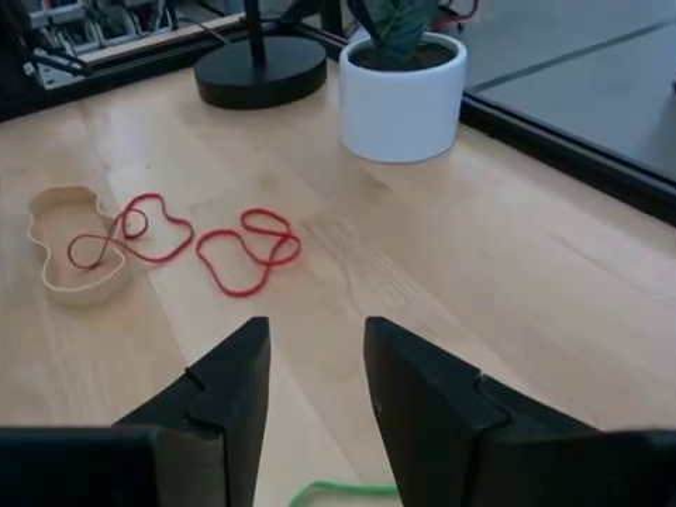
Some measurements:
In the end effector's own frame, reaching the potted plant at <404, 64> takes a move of 93 millimetres to the right, 72 millimetres up and 290 millimetres forward.
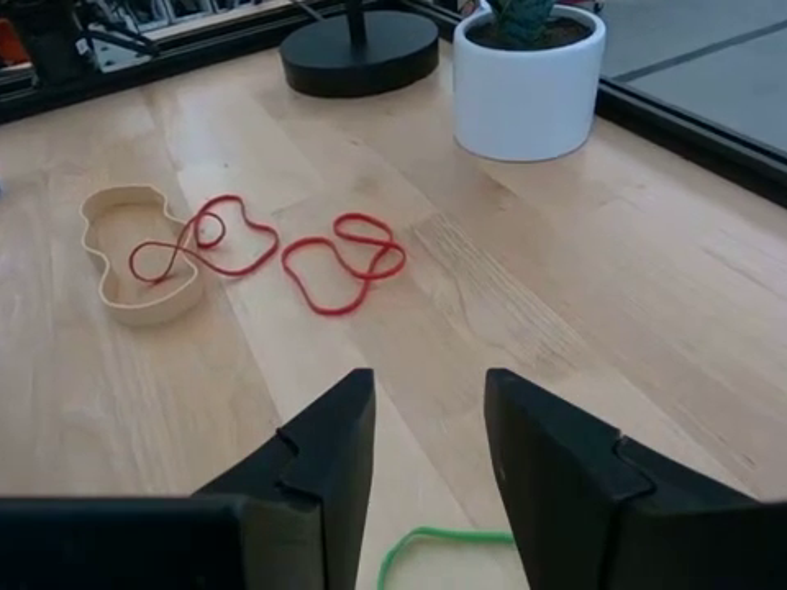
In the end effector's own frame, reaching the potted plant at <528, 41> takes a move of 88 millimetres to the right, 92 millimetres up and 284 millimetres forward.
